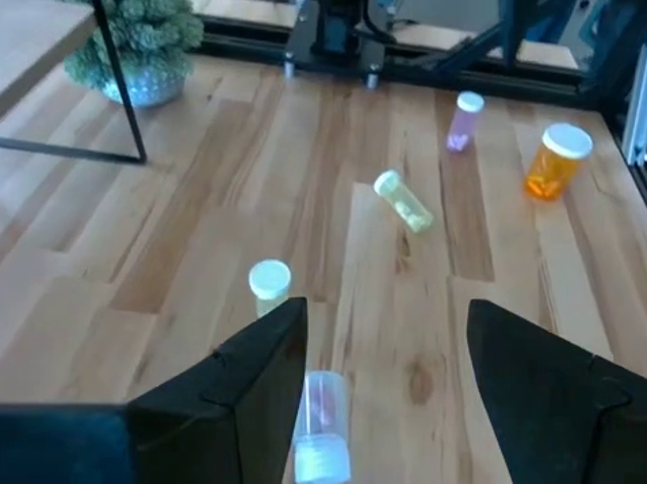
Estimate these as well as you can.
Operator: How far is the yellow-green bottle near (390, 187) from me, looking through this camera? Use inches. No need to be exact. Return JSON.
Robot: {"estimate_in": 16}
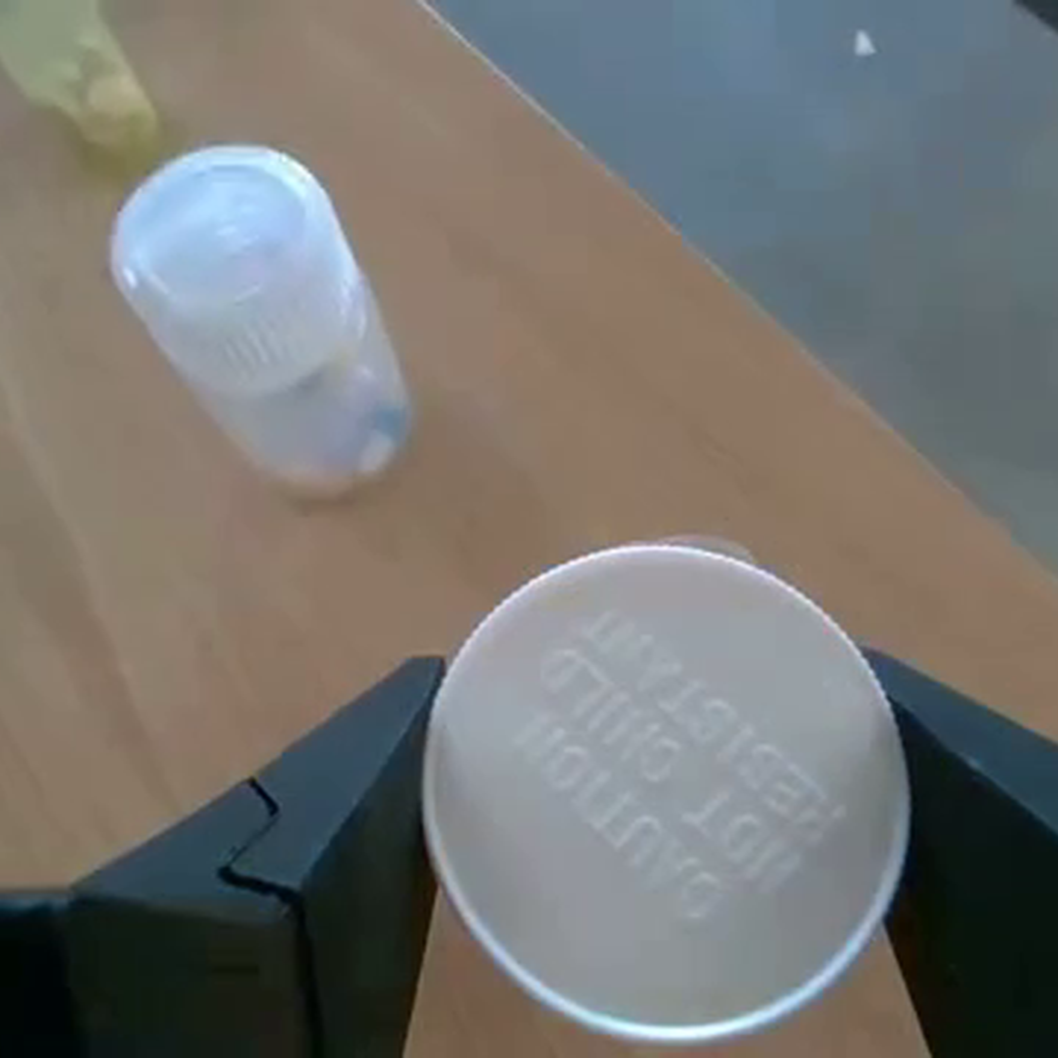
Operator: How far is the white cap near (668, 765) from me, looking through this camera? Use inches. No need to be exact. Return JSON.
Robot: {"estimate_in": 3}
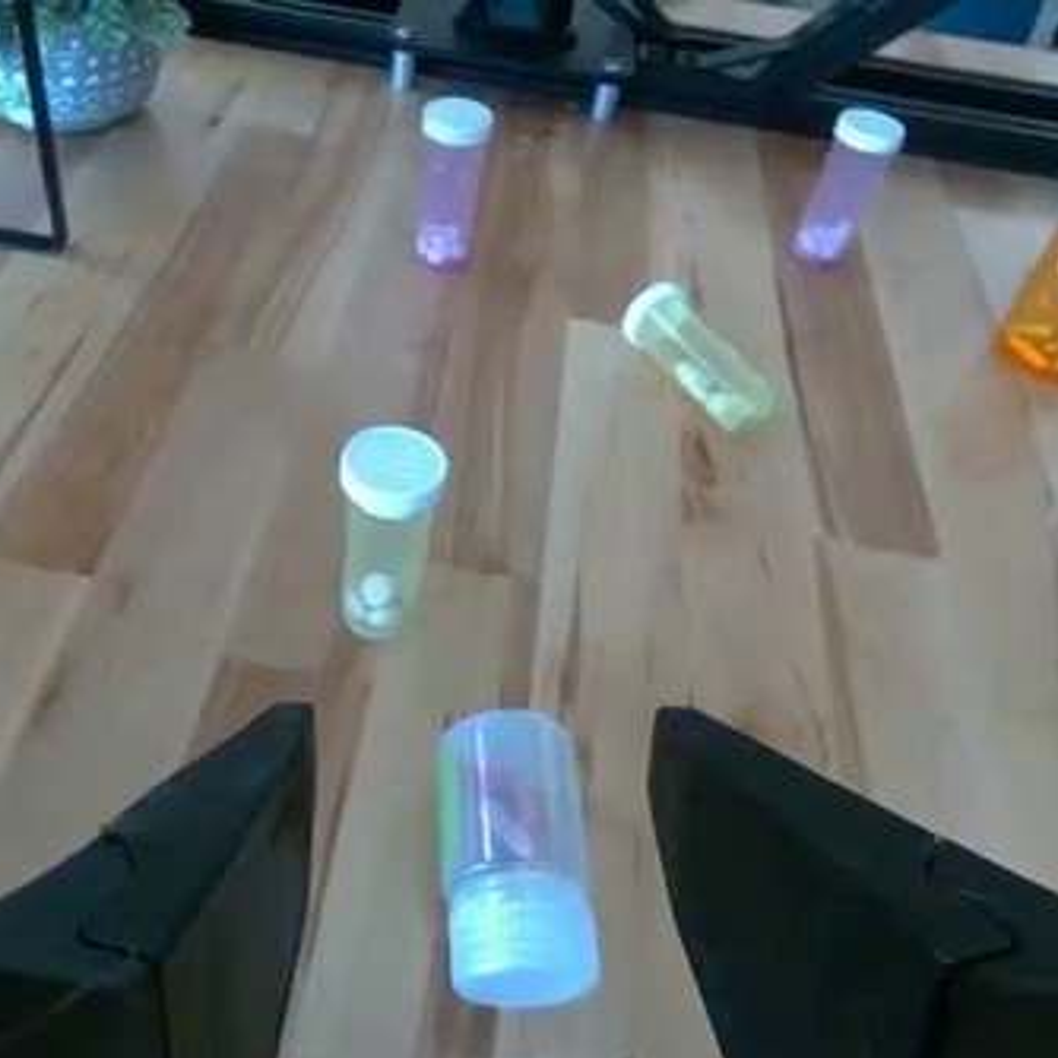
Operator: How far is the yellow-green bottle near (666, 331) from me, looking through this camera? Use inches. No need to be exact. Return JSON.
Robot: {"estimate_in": 15}
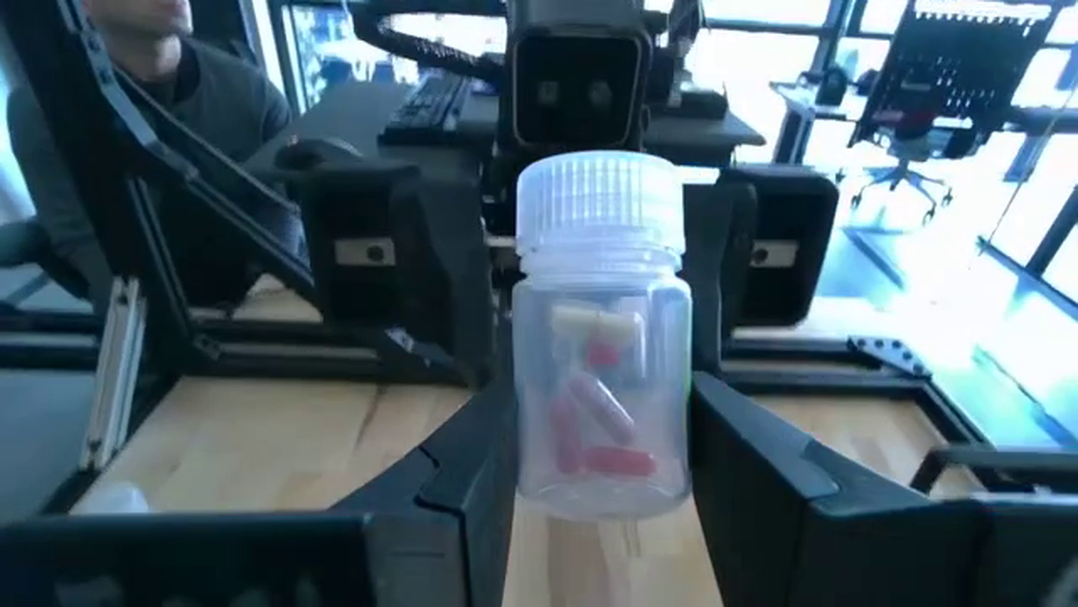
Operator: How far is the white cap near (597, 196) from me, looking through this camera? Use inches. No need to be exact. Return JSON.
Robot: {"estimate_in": 4}
